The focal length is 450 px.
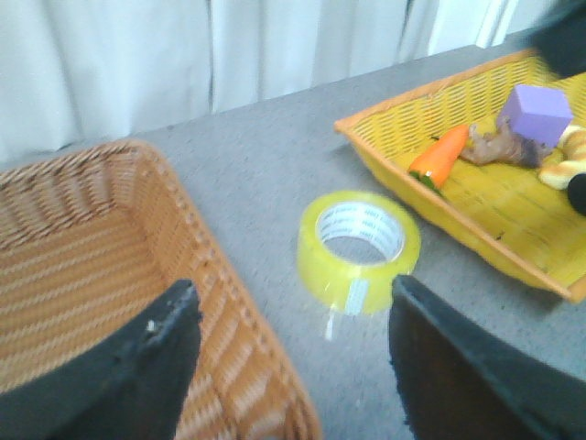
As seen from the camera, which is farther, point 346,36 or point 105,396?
point 346,36

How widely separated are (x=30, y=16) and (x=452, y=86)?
1.564ft

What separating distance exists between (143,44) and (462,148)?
0.38 metres

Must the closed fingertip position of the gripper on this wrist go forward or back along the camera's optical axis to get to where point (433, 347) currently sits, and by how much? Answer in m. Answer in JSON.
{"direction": "back", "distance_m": 0.031}

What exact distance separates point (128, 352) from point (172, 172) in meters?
0.35

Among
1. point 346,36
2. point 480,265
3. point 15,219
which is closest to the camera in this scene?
point 15,219

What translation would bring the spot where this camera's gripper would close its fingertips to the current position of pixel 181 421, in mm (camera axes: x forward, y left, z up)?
(198, 77, -118)

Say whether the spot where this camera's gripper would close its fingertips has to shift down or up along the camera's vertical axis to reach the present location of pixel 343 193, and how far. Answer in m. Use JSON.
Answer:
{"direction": "up", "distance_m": 0.041}

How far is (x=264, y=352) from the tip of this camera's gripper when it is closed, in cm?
19.4

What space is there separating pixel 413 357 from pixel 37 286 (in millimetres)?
373

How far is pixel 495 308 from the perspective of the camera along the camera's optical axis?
420 millimetres

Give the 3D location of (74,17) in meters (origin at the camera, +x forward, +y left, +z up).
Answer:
(0.470, 0.226, 0.189)

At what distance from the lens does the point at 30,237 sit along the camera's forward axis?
0.41 m

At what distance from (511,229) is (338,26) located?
359mm

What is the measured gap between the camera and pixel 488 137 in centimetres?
57.7

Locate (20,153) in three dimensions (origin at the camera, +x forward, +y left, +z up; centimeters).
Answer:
(51.1, 30.6, 5.4)

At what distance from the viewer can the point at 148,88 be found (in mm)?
526

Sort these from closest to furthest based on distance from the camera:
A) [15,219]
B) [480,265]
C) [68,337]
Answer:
[68,337]
[15,219]
[480,265]

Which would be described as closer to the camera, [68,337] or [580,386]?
[580,386]

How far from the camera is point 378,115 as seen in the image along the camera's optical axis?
1.729ft

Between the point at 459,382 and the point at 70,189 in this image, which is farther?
the point at 70,189

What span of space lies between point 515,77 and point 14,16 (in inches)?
24.27

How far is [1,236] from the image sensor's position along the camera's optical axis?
40.4 cm

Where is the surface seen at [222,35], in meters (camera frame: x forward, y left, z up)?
(0.539, 0.084, 0.197)

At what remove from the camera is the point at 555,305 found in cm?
42.8

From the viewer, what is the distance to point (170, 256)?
38.8cm

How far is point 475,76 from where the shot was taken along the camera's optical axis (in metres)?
0.60
